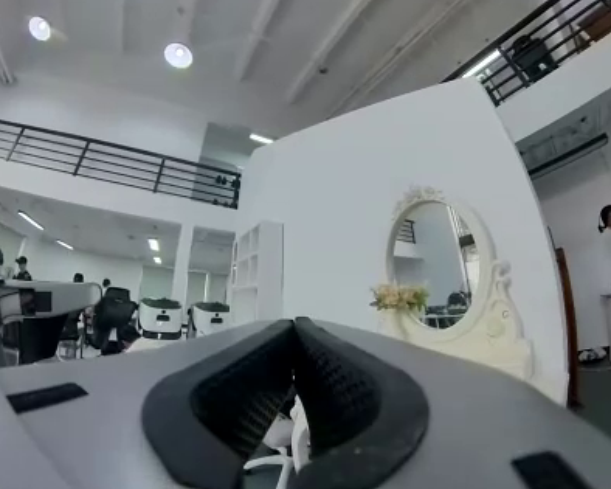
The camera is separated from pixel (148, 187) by 354.1 cm.
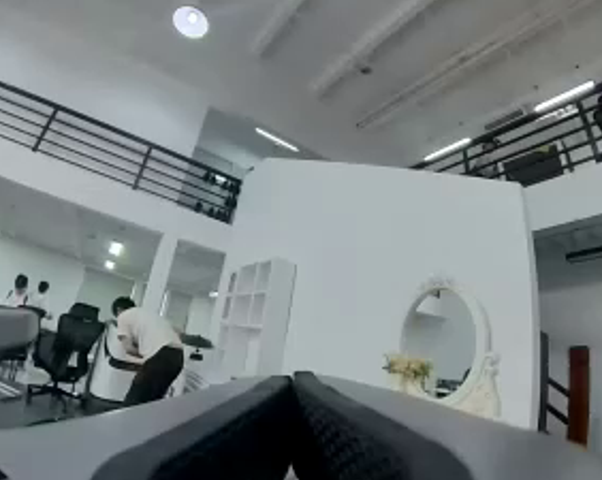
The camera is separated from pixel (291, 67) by 583.4 cm.
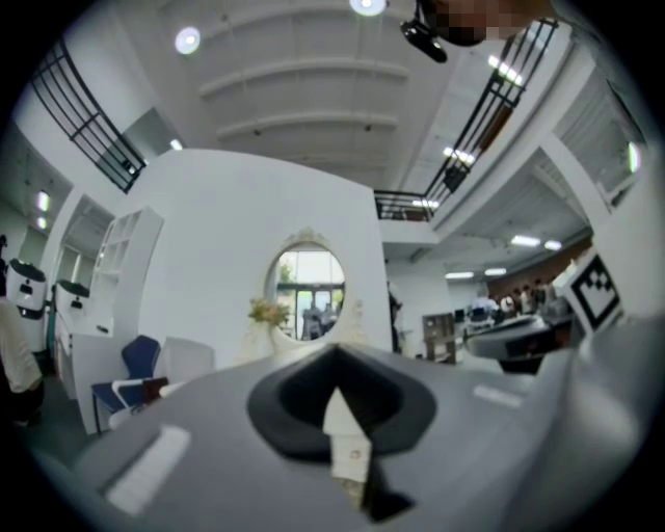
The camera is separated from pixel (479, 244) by 306.0 cm.
